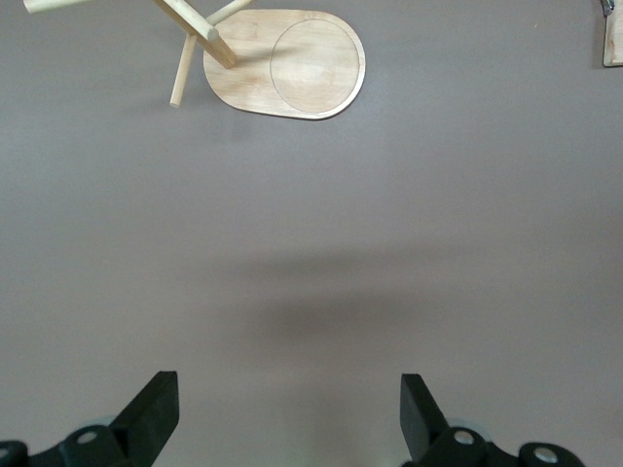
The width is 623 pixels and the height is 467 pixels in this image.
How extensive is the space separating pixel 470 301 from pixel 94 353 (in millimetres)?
576

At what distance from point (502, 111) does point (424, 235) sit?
0.195 m

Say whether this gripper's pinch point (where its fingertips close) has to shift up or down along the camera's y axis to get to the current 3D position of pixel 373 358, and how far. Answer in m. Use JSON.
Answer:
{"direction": "down", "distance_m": 0.119}

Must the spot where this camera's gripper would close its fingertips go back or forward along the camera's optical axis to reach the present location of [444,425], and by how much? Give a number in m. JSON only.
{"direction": "back", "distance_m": 0.050}

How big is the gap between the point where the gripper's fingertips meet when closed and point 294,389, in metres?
0.449

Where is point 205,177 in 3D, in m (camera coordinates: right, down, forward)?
(-0.153, -0.085, 0.529)

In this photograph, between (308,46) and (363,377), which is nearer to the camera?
(308,46)

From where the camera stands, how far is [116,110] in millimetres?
518

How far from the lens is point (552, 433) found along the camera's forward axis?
1.892ft

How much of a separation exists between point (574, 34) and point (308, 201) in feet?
1.335

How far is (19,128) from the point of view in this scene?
20.73 inches

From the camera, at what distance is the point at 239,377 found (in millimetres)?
579

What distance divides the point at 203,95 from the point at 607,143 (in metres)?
0.549

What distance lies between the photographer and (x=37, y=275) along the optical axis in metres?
0.564

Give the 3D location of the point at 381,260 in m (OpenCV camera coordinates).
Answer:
(0.095, 0.032, 0.540)

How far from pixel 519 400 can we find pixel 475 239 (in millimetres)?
262

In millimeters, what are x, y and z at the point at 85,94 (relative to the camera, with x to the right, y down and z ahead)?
(-316, -197, 515)

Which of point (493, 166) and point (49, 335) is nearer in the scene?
point (493, 166)

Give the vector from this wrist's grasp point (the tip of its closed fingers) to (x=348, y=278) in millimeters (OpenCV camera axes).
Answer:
(60, -3, 382)

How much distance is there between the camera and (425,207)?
52.5 cm

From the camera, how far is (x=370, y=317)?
0.554 meters

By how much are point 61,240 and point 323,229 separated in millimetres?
387

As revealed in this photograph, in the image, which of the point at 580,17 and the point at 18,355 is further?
the point at 18,355

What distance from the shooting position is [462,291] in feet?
1.782

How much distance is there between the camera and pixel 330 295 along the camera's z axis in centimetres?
55.1
